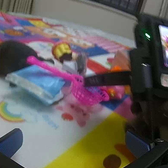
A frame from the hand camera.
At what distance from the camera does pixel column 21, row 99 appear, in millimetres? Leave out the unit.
242
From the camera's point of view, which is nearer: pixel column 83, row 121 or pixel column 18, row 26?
pixel column 83, row 121
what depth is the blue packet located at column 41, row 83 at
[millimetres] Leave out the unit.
218
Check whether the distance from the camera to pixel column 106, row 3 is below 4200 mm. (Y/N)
Y
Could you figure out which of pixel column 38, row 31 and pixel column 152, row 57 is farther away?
pixel column 38, row 31
